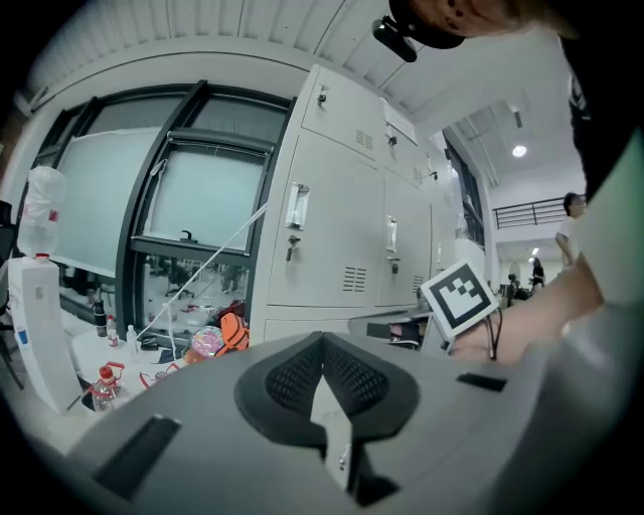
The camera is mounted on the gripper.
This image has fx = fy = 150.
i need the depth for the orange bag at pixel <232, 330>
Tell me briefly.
Its depth is about 66.2 cm.
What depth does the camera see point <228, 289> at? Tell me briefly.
Around 110.4 cm.
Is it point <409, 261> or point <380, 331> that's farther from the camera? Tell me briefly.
Probably point <409, 261>.
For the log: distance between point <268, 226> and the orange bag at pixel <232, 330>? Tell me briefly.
Close to 65.5 cm.
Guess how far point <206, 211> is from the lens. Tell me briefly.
About 87.6 cm from the camera.
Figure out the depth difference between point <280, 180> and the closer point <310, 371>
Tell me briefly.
Depth difference is 22.4 cm.
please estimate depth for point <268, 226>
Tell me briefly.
Somewhere near 29.9 cm.
